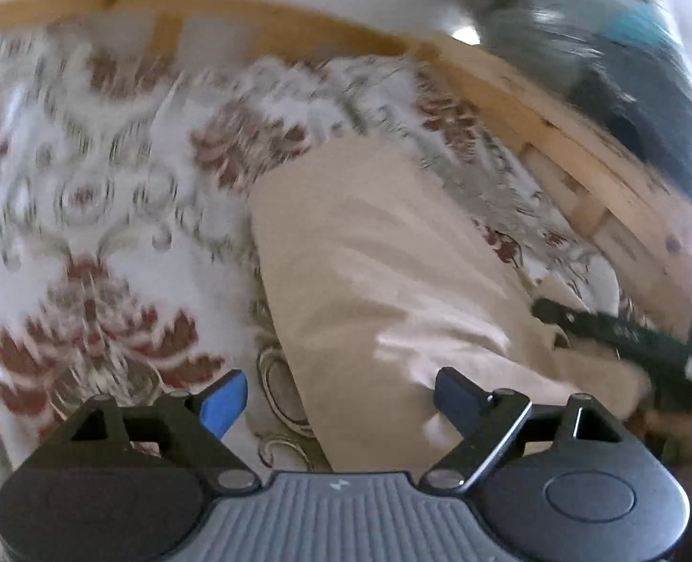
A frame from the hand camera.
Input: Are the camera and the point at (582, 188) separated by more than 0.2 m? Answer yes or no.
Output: Yes.
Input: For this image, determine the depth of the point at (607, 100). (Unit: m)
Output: 0.40 m.
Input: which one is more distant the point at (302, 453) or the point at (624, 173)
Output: The point at (624, 173).
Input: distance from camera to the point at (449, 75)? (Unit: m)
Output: 0.66 m.
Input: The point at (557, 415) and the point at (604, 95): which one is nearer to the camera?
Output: The point at (557, 415).
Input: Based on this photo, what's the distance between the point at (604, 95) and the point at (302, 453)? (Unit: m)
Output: 0.63 m.
